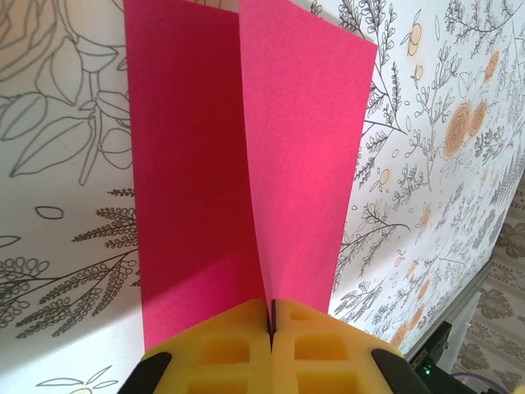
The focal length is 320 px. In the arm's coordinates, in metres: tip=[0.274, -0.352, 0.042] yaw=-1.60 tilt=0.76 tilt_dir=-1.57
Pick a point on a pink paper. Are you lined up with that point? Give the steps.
Pink paper: pixel (199, 264)
Going straight down, the gripper lands at: (223, 278)
Error right in the image ≈ -0.007 m
Error up in the image ≈ 0.010 m
Image right, in the arm's axes = (cos(yaw), sin(yaw)) = (cos(-1.60), sin(-1.60)) = (-0.029, -1.000)
Image up, in the arm's axes = (-sin(yaw), cos(yaw)) = (1.000, -0.029)
Move = error right · image right + error up · image up = -0.007 · (-0.029, -1.000) + 0.010 · (1.000, -0.029) = (0.010, 0.007) m
Goal = tip + move = (0.274, -0.352) + (0.010, 0.007) = (0.284, -0.345) m
Distance to move = √(0.010² + 0.007²) = 0.012 m
Lined up (within 0.02 m)? 0.012 < 0.02, so yes
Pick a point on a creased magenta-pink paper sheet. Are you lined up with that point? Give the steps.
Creased magenta-pink paper sheet: pixel (299, 92)
Going straight down, the gripper lands at: (223, 278)
Error right in the image ≈ 0.036 m
Error up in the image ≈ 0.058 m
Image right, in the arm's axes = (cos(yaw), sin(yaw)) = (cos(-1.60), sin(-1.60)) = (-0.029, -1.000)
Image up, in the arm's axes = (-sin(yaw), cos(yaw)) = (1.000, -0.029)
Move = error right · image right + error up · image up = 0.036 · (-0.029, -1.000) + 0.058 · (1.000, -0.029) = (0.057, -0.038) m
Goal = tip + move = (0.274, -0.352) + (0.057, -0.038) = (0.331, -0.390) m
Distance to move = √(0.057² + (-0.038)²) = 0.069 m
Lined up (within 0.02 m)? 0.069 ≥ 0.02, so no
